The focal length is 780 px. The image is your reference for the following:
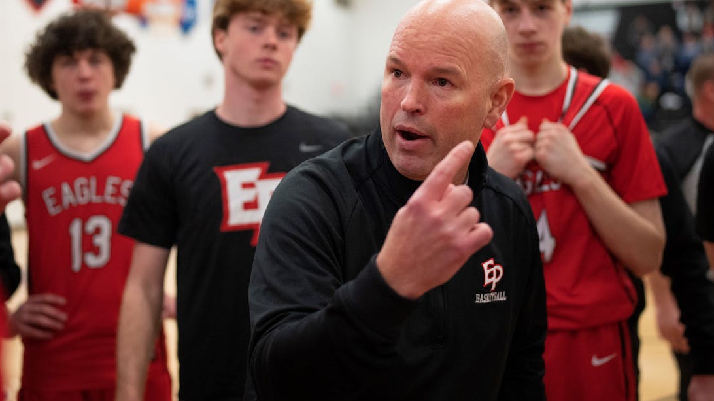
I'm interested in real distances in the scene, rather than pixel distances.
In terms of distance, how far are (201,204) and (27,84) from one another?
8.11 metres

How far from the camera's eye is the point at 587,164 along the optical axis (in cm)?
241

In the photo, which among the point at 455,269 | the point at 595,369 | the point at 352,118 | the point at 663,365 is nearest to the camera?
the point at 455,269

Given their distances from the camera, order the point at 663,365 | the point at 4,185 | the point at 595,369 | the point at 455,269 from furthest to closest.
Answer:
1. the point at 663,365
2. the point at 595,369
3. the point at 4,185
4. the point at 455,269

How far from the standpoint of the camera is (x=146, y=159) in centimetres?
267

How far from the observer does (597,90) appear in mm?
2586

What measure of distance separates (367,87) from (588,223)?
16848 millimetres

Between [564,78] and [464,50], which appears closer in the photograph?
[464,50]

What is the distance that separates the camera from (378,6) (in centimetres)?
1852

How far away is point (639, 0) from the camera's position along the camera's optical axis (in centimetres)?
1627

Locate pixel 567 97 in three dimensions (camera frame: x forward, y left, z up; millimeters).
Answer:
(2584, -704, 343)

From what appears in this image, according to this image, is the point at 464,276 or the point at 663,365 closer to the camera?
the point at 464,276

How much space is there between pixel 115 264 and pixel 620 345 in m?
1.88

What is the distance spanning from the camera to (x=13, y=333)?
3.04m

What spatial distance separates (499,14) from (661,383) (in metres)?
4.51

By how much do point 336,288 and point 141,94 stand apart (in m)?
11.2

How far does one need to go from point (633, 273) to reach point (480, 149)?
0.99m

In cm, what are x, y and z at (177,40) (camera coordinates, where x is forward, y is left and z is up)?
(1299, 300, 267)

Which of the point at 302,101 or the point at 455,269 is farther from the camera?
the point at 302,101

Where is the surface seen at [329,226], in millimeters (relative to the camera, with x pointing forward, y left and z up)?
(1682, 58, -55)

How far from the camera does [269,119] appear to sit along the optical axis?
110 inches

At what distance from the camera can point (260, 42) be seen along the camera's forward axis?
9.28 ft

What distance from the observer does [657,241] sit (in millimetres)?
2483
